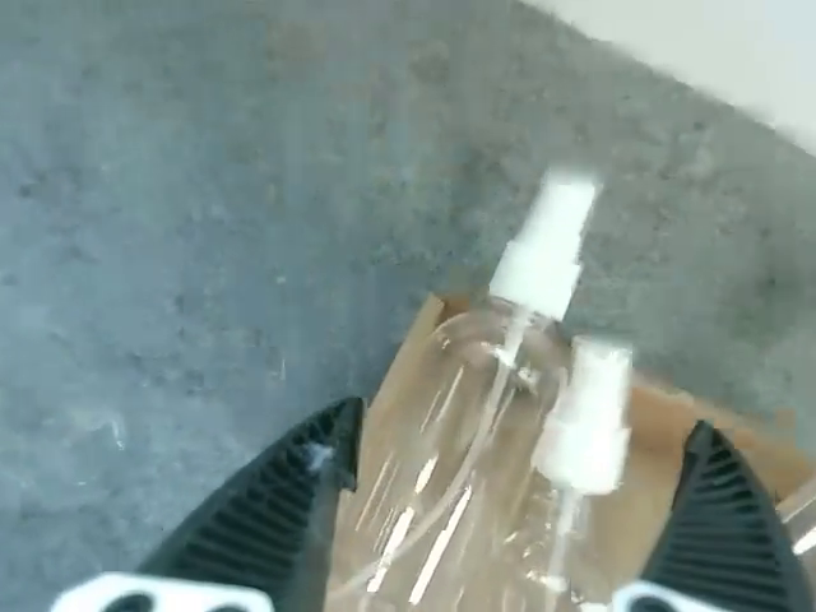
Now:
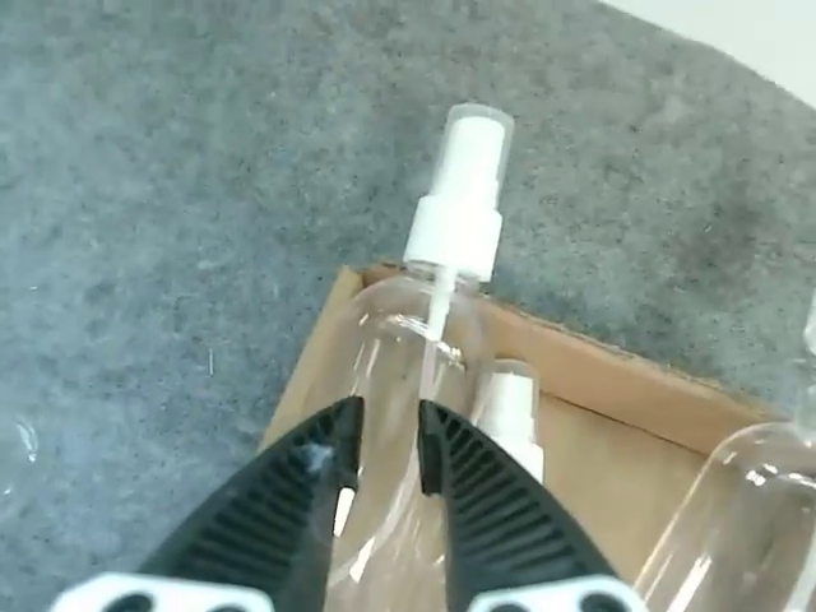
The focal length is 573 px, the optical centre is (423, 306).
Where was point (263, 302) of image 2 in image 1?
[331, 319]
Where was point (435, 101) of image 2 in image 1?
[488, 145]
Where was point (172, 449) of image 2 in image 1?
[248, 447]
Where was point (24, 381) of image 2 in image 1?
[117, 380]
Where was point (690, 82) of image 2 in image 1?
[720, 137]
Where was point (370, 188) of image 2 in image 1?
[429, 220]
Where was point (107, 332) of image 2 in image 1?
[193, 339]
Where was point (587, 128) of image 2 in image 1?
[625, 174]
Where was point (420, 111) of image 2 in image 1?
[474, 153]
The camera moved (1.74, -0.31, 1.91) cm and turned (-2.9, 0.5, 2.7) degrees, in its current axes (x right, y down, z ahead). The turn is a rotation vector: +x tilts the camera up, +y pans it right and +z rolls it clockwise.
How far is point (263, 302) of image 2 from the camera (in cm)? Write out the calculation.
In image 1: (331, 319)
Lens distortion: small
Without the rotation = (331, 319) rotated by (2.9, -0.5, -2.7) degrees = (326, 294)
Parallax in x = 326 − 263 = 63 px
Pixels from centre = 326 − 423 = -97 px
Depth = (focal length × move right − pixels from centre × move ahead) ÷ parallax = (573 × 1.74 − (-97) × 1.91) ÷ 63 = (997.02 − (-185.27)) ÷ 63 = 1182.29 ÷ 63 = 18.8 cm
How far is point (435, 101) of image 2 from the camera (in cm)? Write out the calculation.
In image 1: (488, 145)
Lens distortion: small
Without the rotation = (488, 145) rotated by (2.9, -0.5, -2.7) degrees = (475, 111)
Parallax in x = 475 − 435 = 40 px
Pixels from centre = 475 − 423 = 52 px
Depth = (focal length × move right − pixels from centre × move ahead) ÷ parallax = (573 × 1.74 − 52 × 1.91) ÷ 40 = (997.02 − 99.32) ÷ 40 = 897.7 ÷ 40 = 22.4 cm
